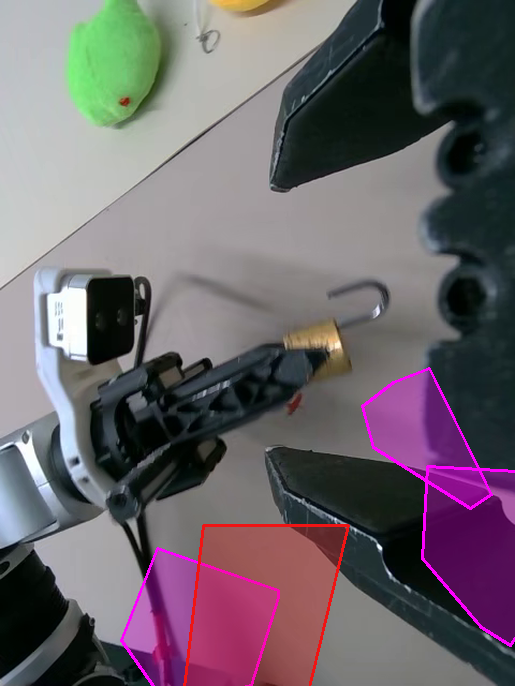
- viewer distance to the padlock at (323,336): 16.2 cm
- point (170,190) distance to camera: 33.6 cm
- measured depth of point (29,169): 48.4 cm
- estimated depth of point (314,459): 9.5 cm
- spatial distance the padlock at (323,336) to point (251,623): 21.5 cm
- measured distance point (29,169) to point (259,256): 36.0 cm
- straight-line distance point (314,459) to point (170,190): 29.5 cm
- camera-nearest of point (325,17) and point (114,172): point (325,17)
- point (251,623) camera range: 27.1 cm
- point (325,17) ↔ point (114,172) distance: 21.5 cm
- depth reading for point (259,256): 28.2 cm
